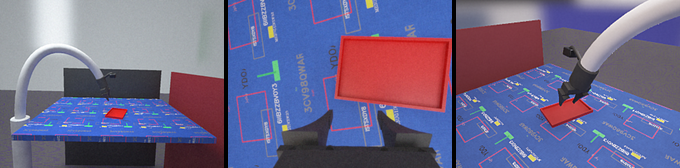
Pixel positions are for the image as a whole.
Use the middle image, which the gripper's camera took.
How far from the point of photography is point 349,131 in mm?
229

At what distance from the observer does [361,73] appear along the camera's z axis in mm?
226

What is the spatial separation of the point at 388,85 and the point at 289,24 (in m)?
0.225

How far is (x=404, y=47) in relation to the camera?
0.208 m

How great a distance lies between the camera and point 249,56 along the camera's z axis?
30.5 cm

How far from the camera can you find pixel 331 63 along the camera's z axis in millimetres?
248

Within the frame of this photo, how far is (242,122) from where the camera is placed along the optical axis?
30.1 centimetres

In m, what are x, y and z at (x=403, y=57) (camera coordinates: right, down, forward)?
(0.103, -0.043, 0.207)

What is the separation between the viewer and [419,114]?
196 mm

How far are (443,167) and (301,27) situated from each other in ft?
1.119

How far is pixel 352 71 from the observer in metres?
0.232

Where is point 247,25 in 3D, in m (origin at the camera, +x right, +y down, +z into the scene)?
(-0.193, -0.123, 0.312)

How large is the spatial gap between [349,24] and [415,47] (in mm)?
118

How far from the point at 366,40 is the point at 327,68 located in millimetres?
84

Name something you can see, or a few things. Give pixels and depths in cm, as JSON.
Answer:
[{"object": "tray", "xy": [394, 71], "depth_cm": 21.0}]
